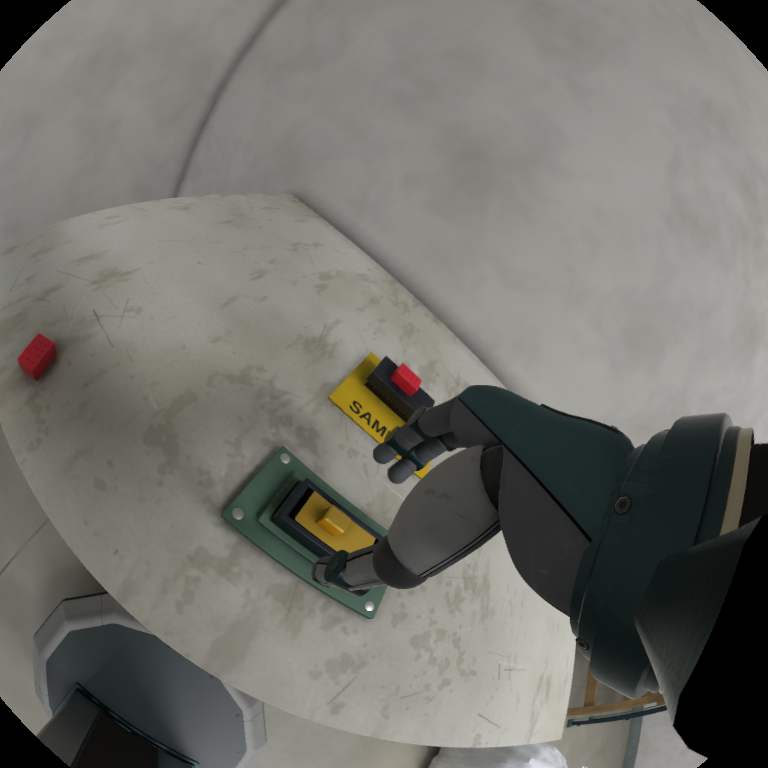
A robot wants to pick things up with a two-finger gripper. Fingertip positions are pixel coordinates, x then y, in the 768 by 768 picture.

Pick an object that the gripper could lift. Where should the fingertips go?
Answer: [[12, 387], [66, 338]]

